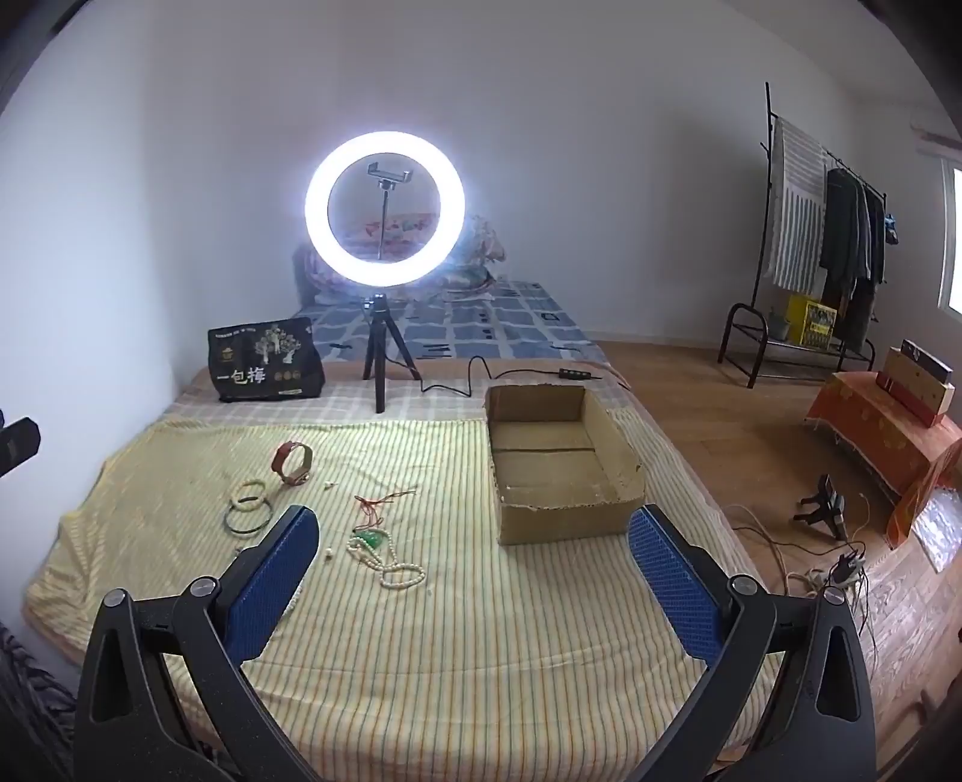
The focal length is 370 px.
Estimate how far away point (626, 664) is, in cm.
24.7
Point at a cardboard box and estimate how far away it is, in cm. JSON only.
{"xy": [569, 476], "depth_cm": 47.4}
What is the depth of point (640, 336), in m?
1.964
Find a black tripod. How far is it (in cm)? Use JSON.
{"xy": [382, 321], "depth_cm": 62.9}
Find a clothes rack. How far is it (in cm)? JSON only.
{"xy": [753, 332], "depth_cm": 156.7}
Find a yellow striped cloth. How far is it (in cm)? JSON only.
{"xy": [526, 661], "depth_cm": 26.0}
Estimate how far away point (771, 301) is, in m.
1.618
